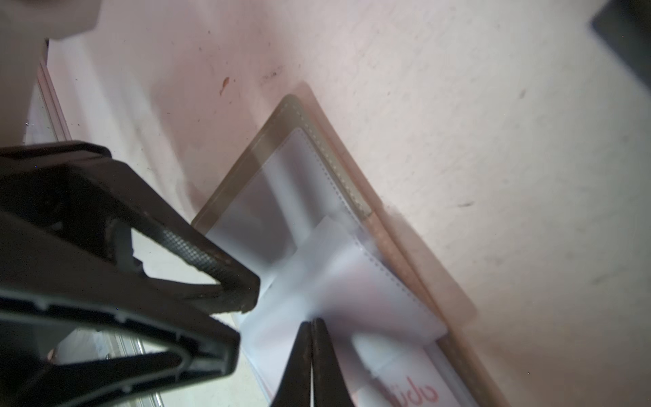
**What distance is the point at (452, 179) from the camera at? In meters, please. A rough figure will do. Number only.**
0.07

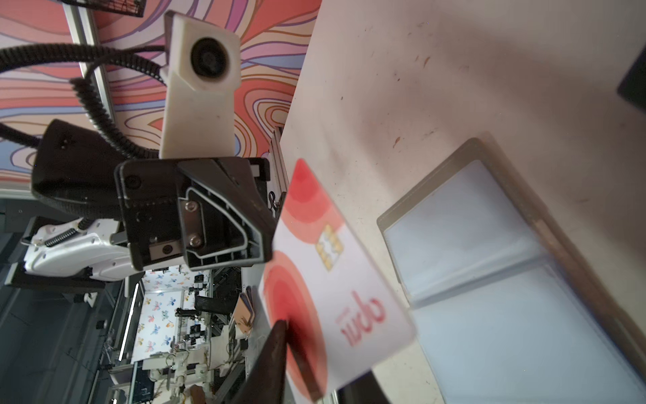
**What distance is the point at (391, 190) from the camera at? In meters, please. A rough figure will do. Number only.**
0.21

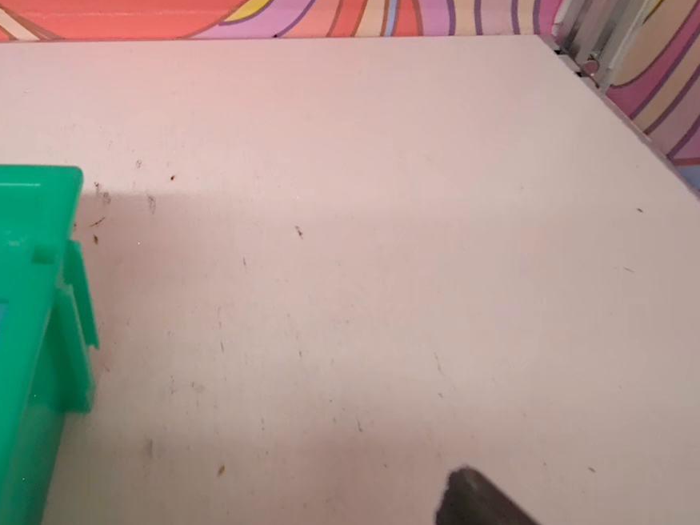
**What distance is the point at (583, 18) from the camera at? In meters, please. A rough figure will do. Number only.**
0.45

